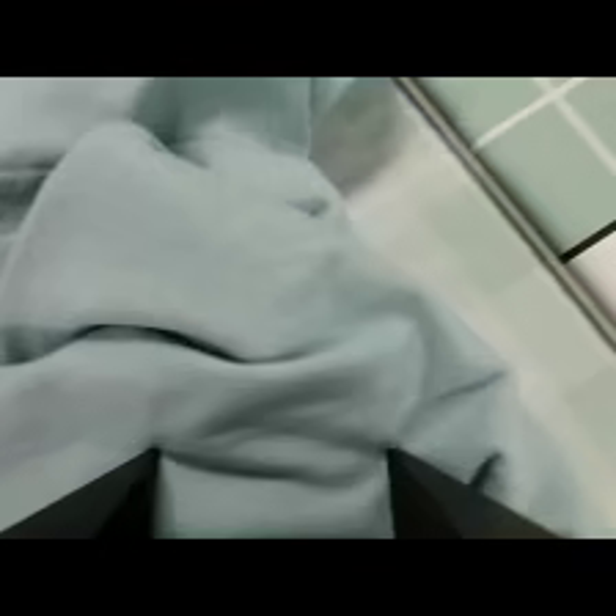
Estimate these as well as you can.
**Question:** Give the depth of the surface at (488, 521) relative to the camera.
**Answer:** 14.0 cm

